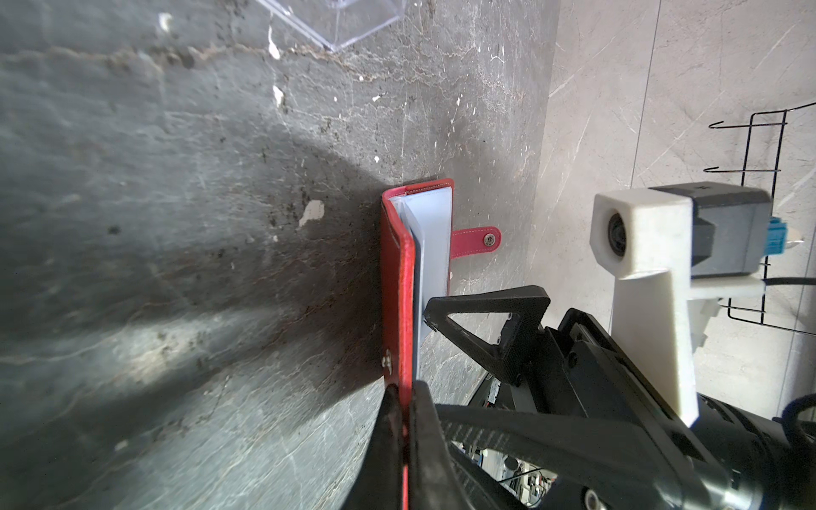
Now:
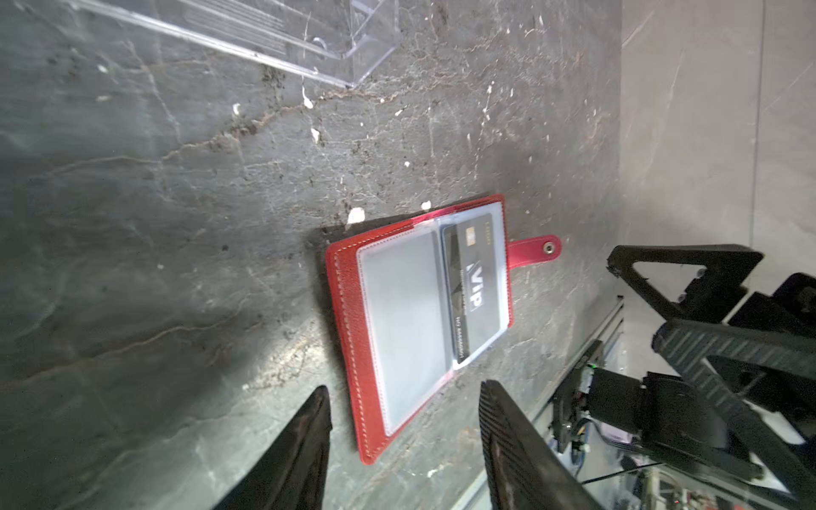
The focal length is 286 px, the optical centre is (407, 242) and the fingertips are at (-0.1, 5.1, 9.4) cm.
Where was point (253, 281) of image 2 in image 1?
[158, 285]
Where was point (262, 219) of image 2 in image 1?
[184, 194]
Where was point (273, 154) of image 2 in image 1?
[214, 105]
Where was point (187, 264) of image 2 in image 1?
[33, 252]
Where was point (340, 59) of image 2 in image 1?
[323, 9]
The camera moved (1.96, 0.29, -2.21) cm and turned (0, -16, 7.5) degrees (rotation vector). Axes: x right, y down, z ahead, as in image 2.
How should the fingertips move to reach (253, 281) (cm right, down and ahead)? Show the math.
Same point in image 1: (158, 285)
Lens distortion: small
Without the rotation = (158, 285) rotated by (0, 16, -7.5) degrees = (279, 300)
Disparity in x = 279 - 253 = 26 px
Pixels from centre = 279 - 407 = -128 px
Depth = (focal length * move right - pixels from centre * move ahead) / disparity = (286 * 1.96 - (-128) * (-2.21)) / 26 = (560.56 - 282.88) / 26 = 277.68 / 26 = 10.7 cm
Right of the camera = (x - centre x) * depth / focal length = (253 - 407) * 10.7 / 286 = -5.8 cm
Down from the camera = (y - centre y) * depth / focal length = (281 - 242) * 10.7 / 286 = 1.5 cm
Offset = (right, down, depth) - fingertips = (-5.8, 1.5, 10.7) - (-0.1, 5.1, 9.4) = (-5.7, -3.6, 1.3) cm
Between the fingers? no
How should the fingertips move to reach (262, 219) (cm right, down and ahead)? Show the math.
Same point in image 1: (184, 194)
Lens distortion: small
Without the rotation = (184, 194) rotated by (0, 16, -7.5) degrees = (288, 222)
Disparity in x = 288 - 262 = 26 px
Pixels from centre = 288 - 407 = -119 px
Depth = (focal length * move right - pixels from centre * move ahead) / disparity = (286 * 1.96 - (-119) * (-2.21)) / 26 = (560.56 - 262.99) / 26 = 297.57 / 26 = 11.4 cm
Right of the camera = (x - centre x) * depth / focal length = (262 - 407) * 11.4 / 286 = -5.8 cm
Down from the camera = (y - centre y) * depth / focal length = (219 - 242) * 11.4 / 286 = -0.9 cm
Offset = (right, down, depth) - fingertips = (-5.8, -0.9, 11.4) - (-0.1, 5.1, 9.4) = (-5.7, -6.0, 2.0) cm
Between the fingers? no
